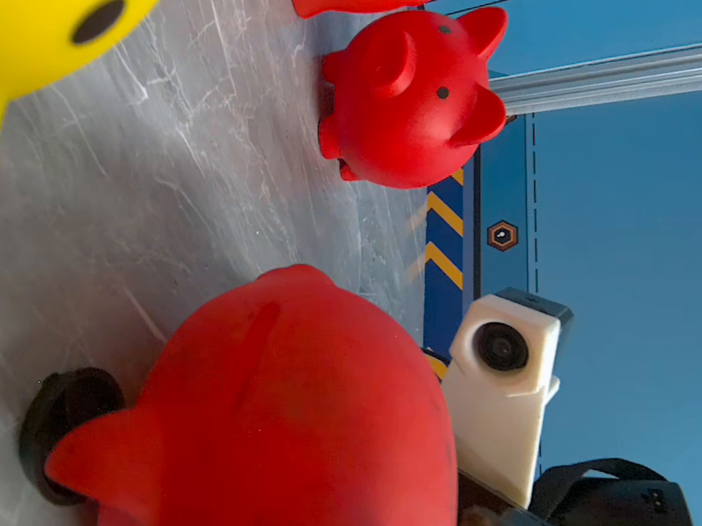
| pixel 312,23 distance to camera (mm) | 331 |
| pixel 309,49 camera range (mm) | 324 |
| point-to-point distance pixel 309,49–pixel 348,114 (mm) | 49 |
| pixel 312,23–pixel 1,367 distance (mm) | 290 |
